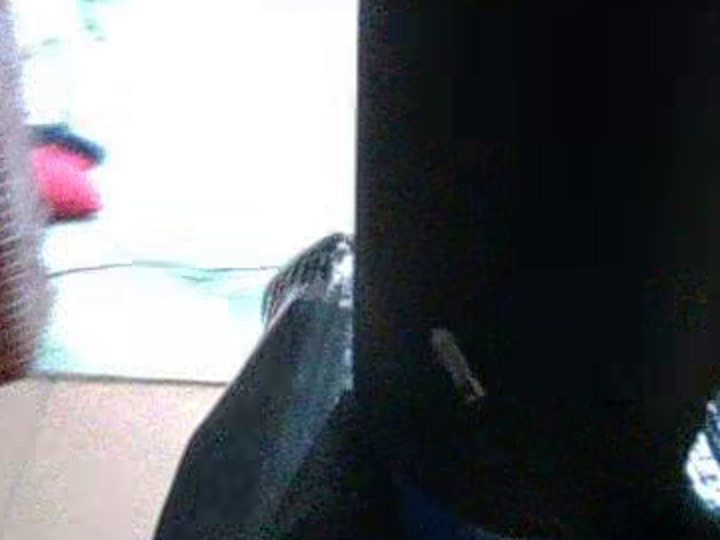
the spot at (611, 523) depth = 2.4 in
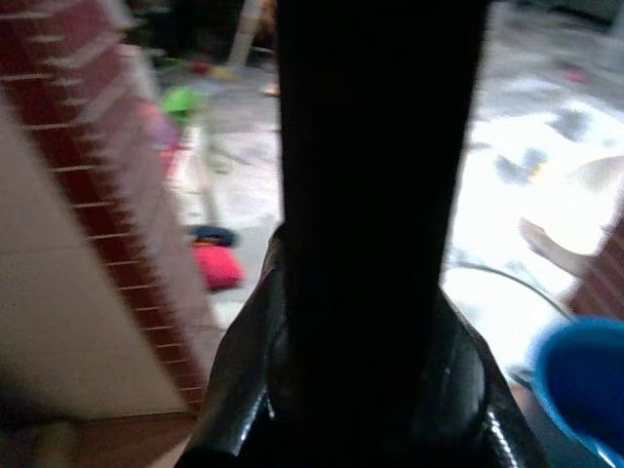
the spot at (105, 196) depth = 18.7 in
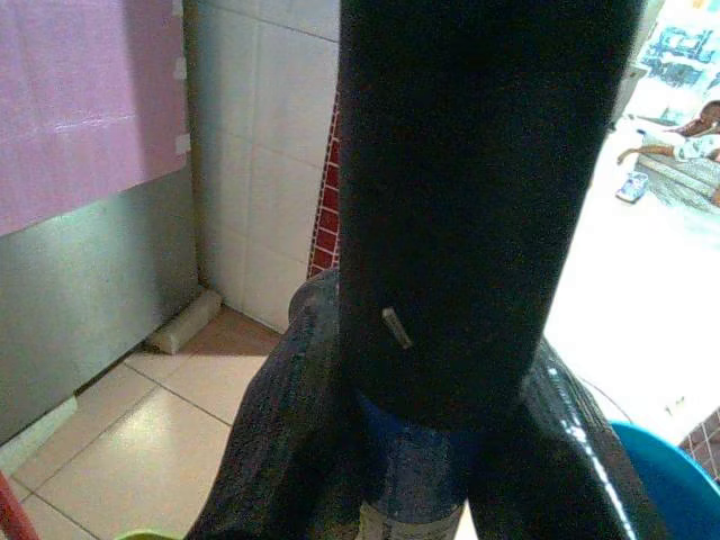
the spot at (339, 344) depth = 2.6 in
